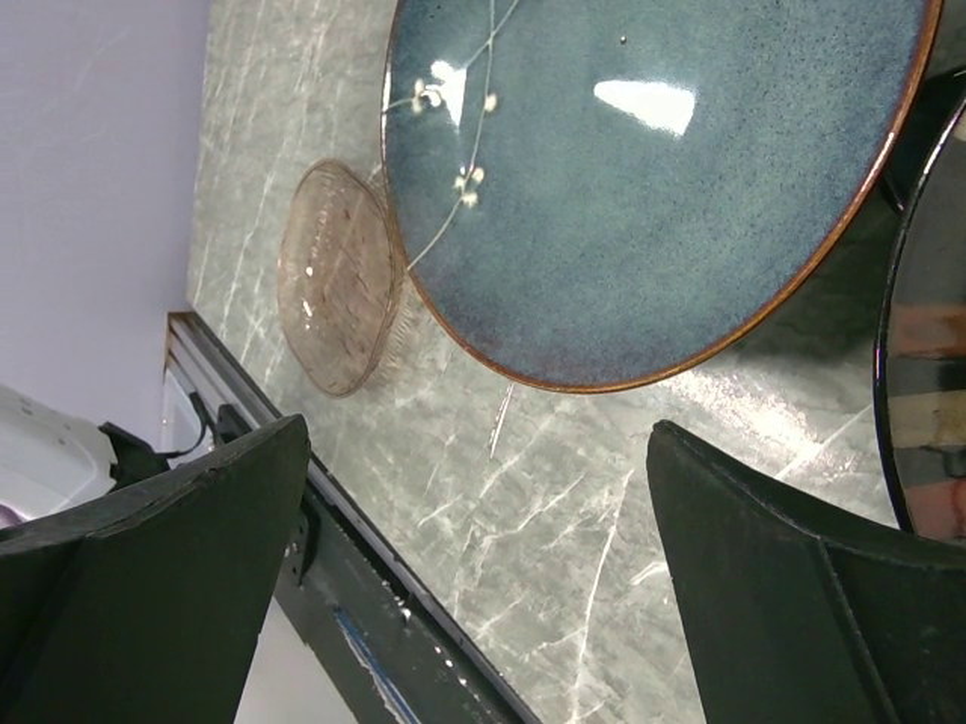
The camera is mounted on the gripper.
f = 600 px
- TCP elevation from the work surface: 113 mm.
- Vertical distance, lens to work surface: 211 mm.
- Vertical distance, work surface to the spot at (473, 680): 0 mm.
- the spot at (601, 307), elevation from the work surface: 41 mm.
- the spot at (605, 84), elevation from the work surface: 36 mm.
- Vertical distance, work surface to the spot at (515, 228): 37 mm.
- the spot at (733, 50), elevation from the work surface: 37 mm.
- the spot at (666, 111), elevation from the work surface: 36 mm.
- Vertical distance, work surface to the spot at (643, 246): 37 mm.
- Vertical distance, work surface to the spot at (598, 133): 35 mm.
